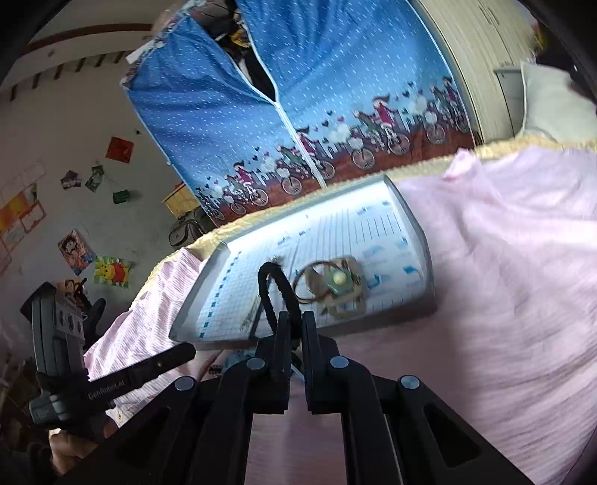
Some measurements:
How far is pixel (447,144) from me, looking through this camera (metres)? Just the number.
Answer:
0.740
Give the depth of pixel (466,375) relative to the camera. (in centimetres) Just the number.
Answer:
10.7
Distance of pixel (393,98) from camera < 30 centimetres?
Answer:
no
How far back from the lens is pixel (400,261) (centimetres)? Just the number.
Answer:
22.9
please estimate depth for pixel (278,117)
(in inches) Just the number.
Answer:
33.9
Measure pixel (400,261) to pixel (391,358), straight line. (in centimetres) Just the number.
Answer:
11.2
